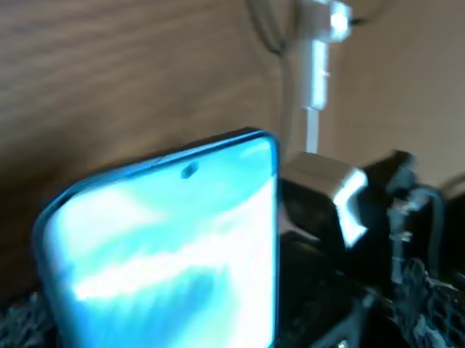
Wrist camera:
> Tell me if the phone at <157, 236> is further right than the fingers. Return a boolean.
False
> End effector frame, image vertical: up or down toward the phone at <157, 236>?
Up, in the camera frame.
